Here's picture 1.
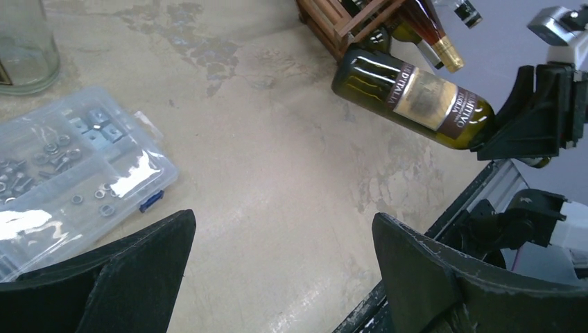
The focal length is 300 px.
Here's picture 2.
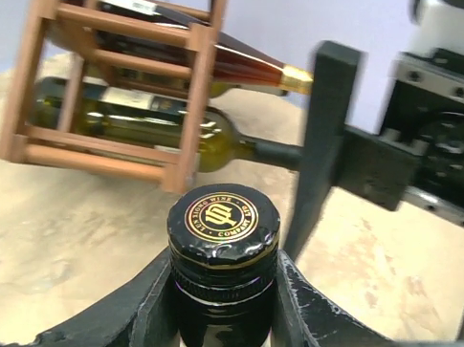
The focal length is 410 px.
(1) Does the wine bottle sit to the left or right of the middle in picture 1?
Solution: right
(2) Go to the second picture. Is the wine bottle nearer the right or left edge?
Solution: left
